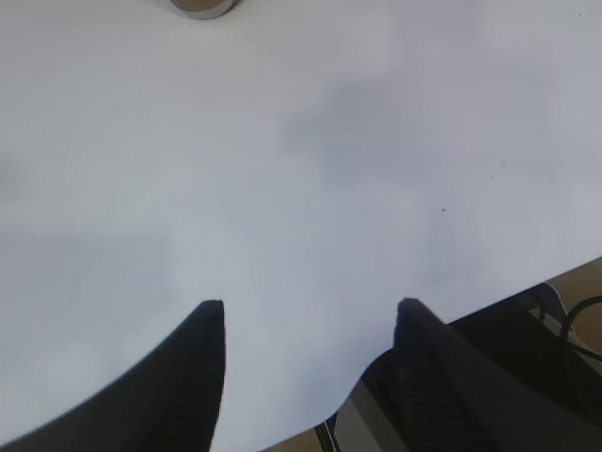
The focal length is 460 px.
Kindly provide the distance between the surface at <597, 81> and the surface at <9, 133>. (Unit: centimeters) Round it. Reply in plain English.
Roughly 40 cm in a straight line.
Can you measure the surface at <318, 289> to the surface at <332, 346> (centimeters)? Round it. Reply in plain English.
Somewhere around 4 cm.
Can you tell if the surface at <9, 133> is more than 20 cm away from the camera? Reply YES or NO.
YES
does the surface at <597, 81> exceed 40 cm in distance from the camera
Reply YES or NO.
NO
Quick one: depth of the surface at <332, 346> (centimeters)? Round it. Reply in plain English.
30 cm, roughly.
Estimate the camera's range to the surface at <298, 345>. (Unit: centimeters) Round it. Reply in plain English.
The camera is 30 cm from the surface at <298, 345>.
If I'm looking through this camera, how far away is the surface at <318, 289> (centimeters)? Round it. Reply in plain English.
It's roughly 30 cm from the lens.
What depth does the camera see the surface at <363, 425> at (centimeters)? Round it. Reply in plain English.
It's roughly 77 cm from the lens.
